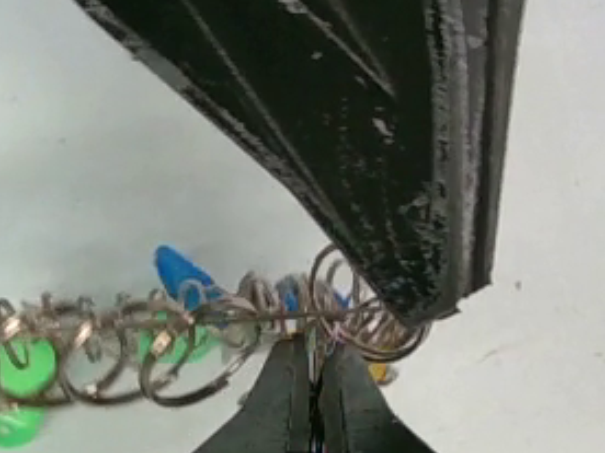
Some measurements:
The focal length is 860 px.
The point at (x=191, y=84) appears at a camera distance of 12.7 centimetres.
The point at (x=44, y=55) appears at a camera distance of 33.8 centimetres.
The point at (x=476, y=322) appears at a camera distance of 39.3 centimetres.
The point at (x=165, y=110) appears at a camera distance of 35.3 centimetres.
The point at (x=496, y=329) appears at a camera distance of 39.7 centimetres.
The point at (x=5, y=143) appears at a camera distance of 32.6 centimetres.
